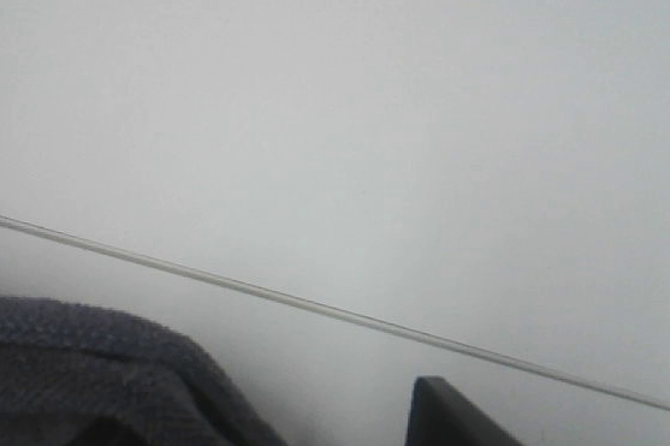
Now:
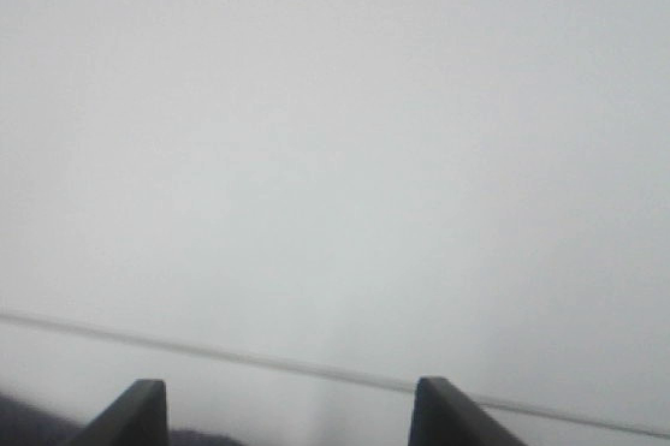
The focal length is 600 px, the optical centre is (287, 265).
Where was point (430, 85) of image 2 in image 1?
[429, 29]
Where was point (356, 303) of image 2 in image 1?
[327, 242]
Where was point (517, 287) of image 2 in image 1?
[493, 245]
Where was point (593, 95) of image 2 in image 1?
[593, 62]
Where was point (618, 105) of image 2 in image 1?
[616, 75]
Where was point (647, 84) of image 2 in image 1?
[647, 59]
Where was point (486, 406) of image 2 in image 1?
[447, 360]
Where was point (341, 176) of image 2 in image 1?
[325, 110]
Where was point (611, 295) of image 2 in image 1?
[585, 263]
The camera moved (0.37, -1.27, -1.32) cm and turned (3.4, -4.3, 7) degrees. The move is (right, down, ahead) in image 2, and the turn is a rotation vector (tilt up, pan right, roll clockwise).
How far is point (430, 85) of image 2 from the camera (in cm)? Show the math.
Same point in image 1: (429, 29)
Lens distortion: small
Corrected for the turn = (429, 29) rotated by (-3.4, 4.3, -7) degrees = (446, 47)
Shift in y = 47 - 85 = -38 px
Pixels from centre = 47 - 265 = -218 px
Depth = (focal length * move down - pixels from centre * move ahead) / shift = (600 * (-1.27) - (-218) * (-1.32)) / (-38) = (-762 - 287.76) / (-38) = -1049.76 / (-38) = 27.6 cm
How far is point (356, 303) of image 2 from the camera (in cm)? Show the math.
Same point in image 1: (327, 242)
Lens distortion: small
Corrected for the turn = (327, 242) rotated by (-3.4, 4.3, -7) degrees = (371, 270)
Shift in y = 270 - 303 = -33 px
Pixels from centre = 270 - 265 = 5 px
Depth = (focal length * move down - pixels from centre * move ahead) / shift = (600 * (-1.27) - 5 * (-1.32)) / (-33) = (-762 - (-6.6)) / (-33) = -755.4 / (-33) = 22.9 cm
